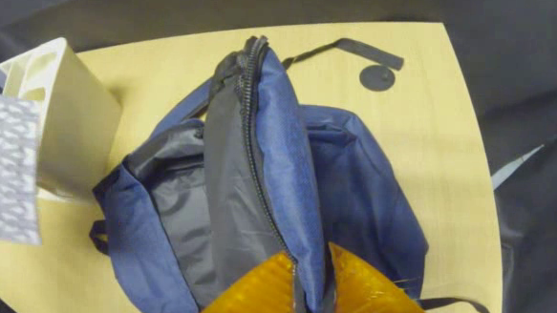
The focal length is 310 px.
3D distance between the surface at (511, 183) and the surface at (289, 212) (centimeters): 95.5
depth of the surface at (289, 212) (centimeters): 12.4
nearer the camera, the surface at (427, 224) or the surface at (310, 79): surface at (427, 224)
